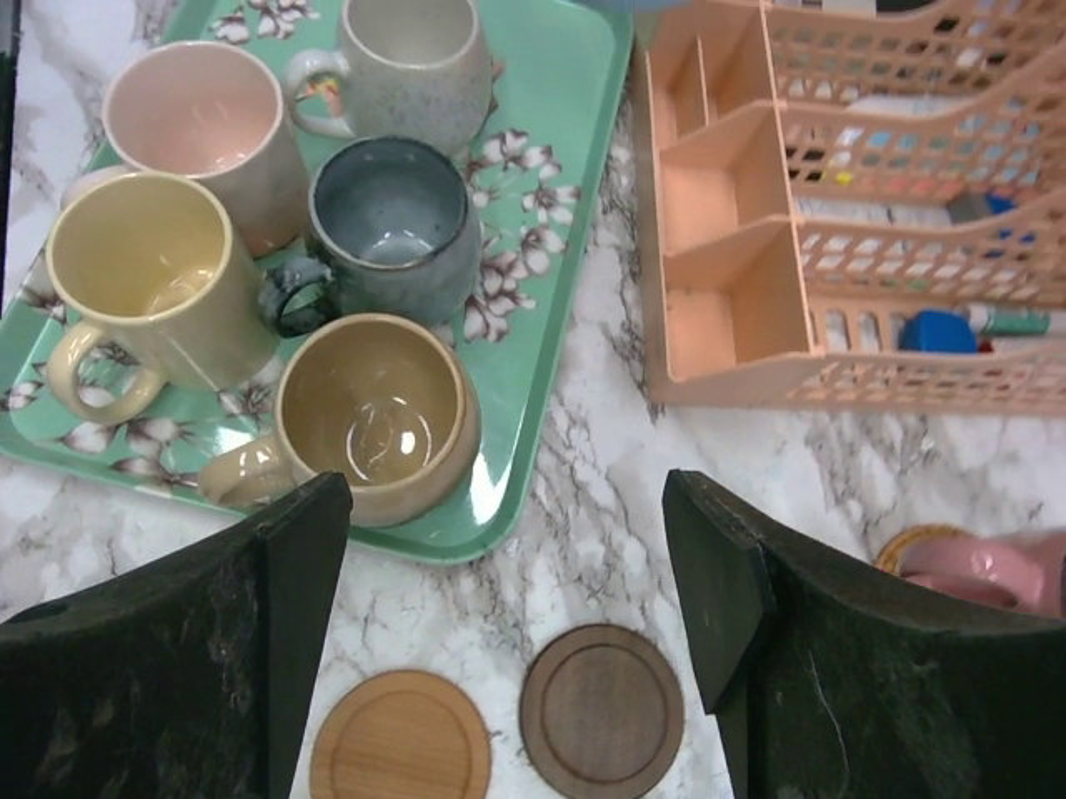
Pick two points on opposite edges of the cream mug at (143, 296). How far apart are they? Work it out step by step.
Actual size ≈ 10.4 cm
Edges: (106, 182), (171, 382)
Apparent size = √((171 − 106)² + (382 − 182)²) = 210 px
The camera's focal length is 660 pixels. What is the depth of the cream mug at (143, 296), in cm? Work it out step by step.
Distance from the camera = focal length × actual size ÷ apparent size = 660 × 10.4 ÷ 210 = 32.7 cm
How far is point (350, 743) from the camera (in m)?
0.329
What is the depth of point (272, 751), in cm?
10.3
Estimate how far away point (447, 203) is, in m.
0.358
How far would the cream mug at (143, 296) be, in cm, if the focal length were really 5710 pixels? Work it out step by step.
Distance from the camera = focal length × actual size ÷ apparent size = 5710 × 10.4 ÷ 210 = 282.8 cm
